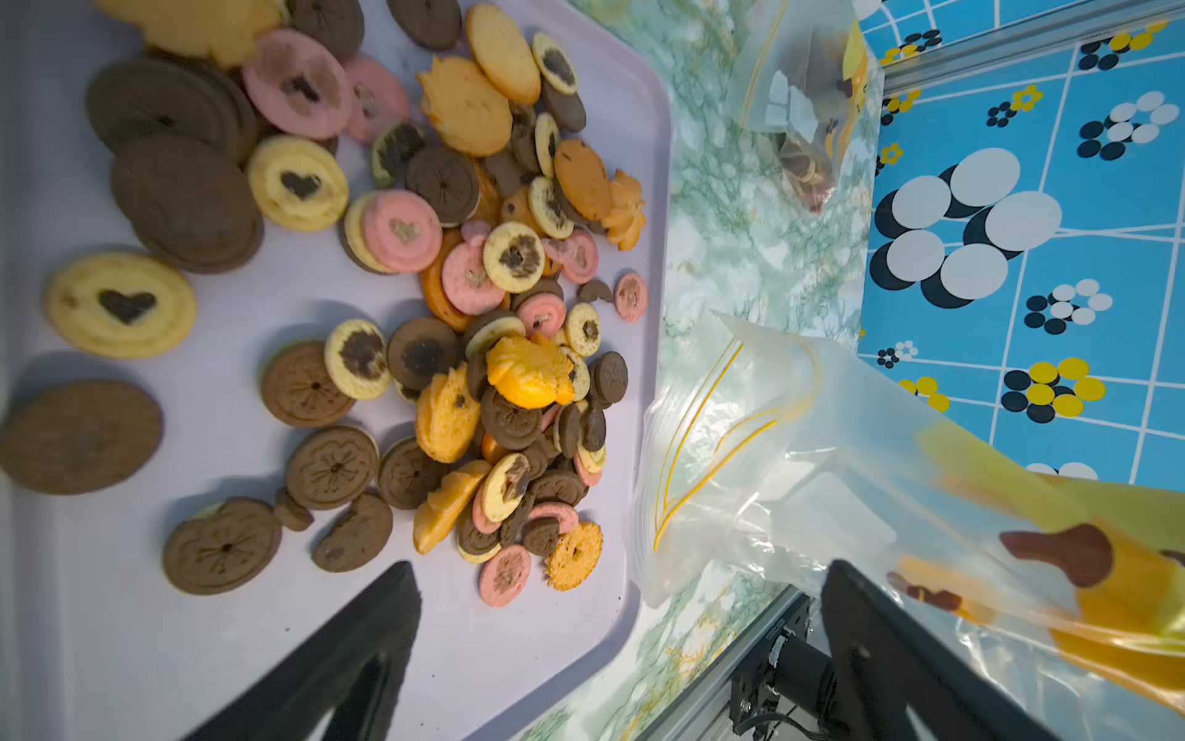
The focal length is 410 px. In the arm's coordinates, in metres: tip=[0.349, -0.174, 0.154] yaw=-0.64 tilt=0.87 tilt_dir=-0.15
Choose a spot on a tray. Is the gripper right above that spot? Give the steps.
Tray: pixel (133, 654)
Spot straight below the gripper: (401, 449)
Error right in the image ≈ -0.083 m
Error up in the image ≈ -0.049 m
Image right, in the arm's axes = (cos(yaw), sin(yaw)) = (cos(-0.64), sin(-0.64)) = (0.802, -0.597)
Image up, in the arm's axes = (-sin(yaw), cos(yaw)) = (0.597, 0.802)
Move = error right * image right + error up * image up = -0.083 * (0.802, -0.597) + (-0.049) * (0.597, 0.802) = (-0.096, 0.010) m
New position = tip + move = (0.349, -0.174) + (-0.096, 0.010) = (0.253, -0.164) m
Distance to move = sqrt((-0.096)^2 + 0.010^2) = 0.097 m
Lined up (within 0.02 m)? 0.097 >= 0.02, so no
